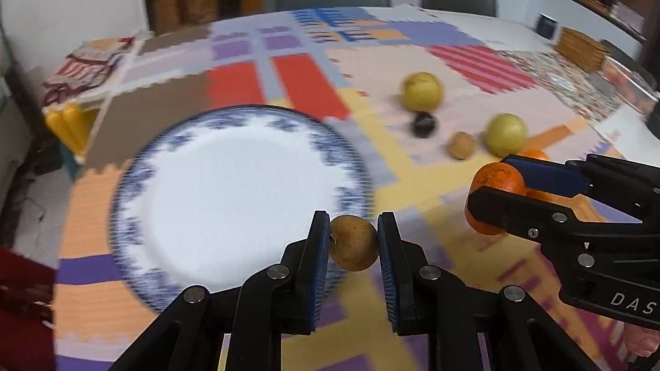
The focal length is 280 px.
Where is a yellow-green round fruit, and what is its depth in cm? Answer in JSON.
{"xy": [423, 89], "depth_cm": 29.0}
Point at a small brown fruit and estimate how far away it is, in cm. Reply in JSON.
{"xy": [355, 249], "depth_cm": 11.9}
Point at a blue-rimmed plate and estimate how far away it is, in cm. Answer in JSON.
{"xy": [209, 206], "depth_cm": 19.5}
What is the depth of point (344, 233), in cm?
12.2
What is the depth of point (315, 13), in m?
0.585
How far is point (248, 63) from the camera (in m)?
0.378
